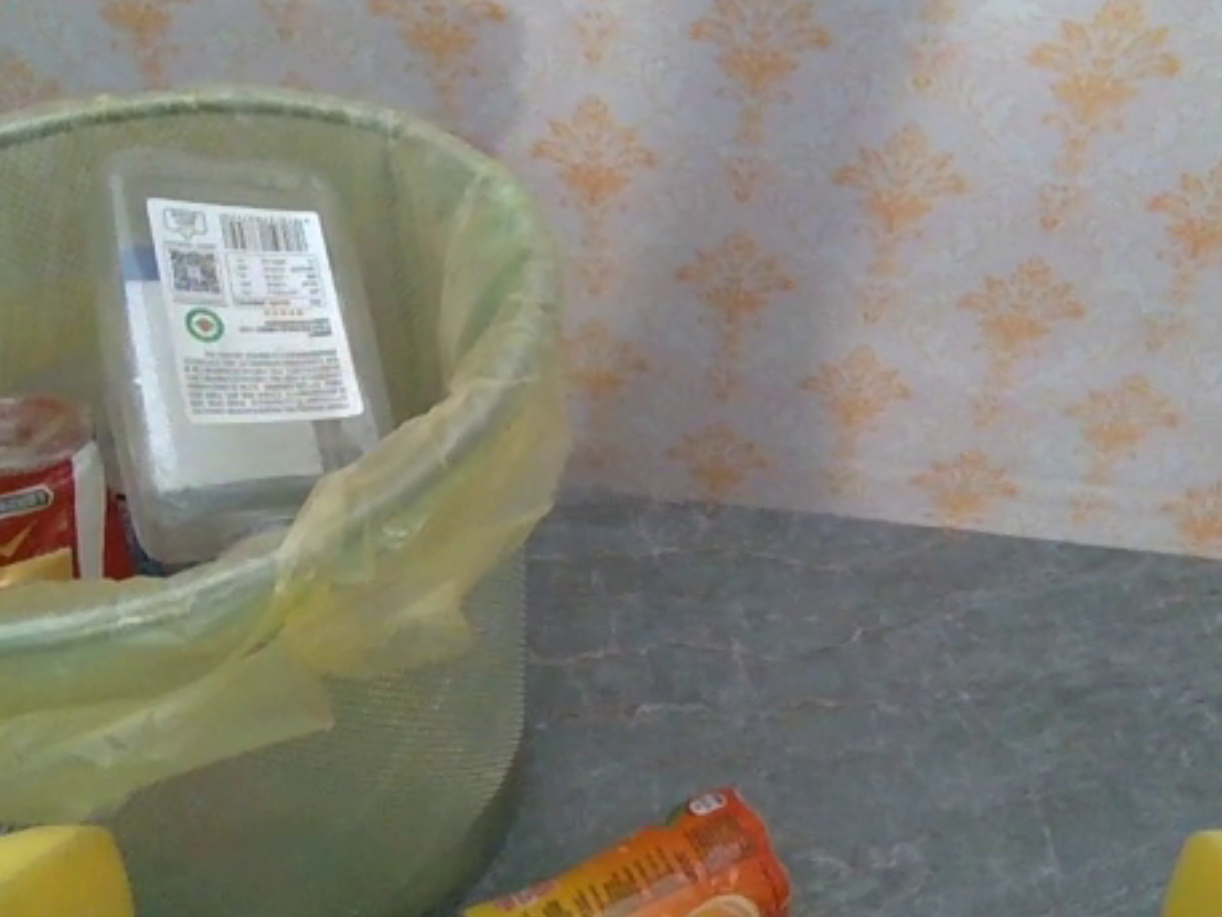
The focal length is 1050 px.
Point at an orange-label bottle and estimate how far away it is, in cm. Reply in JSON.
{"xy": [693, 888], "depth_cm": 41.2}
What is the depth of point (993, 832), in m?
0.493
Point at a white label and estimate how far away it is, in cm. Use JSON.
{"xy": [247, 279], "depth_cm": 36.6}
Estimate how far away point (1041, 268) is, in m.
0.504
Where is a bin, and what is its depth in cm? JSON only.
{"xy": [290, 720], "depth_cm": 26.7}
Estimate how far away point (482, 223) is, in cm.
34.9
